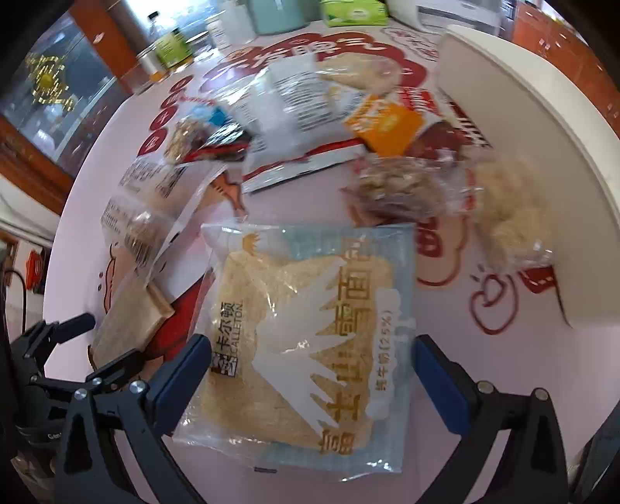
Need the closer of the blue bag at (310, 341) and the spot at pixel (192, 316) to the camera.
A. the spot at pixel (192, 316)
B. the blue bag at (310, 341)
B. the blue bag at (310, 341)
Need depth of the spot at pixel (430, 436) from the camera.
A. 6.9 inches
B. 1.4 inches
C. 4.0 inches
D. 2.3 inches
C. 4.0 inches
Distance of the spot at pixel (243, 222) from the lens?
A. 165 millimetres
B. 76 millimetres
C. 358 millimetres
A. 165 millimetres
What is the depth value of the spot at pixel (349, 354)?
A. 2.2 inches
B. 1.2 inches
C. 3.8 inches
C. 3.8 inches
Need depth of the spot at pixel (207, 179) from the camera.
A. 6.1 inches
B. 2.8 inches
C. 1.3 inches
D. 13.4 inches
A. 6.1 inches
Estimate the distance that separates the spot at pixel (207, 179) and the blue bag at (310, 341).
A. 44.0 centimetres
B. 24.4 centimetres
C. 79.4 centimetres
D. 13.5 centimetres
D. 13.5 centimetres
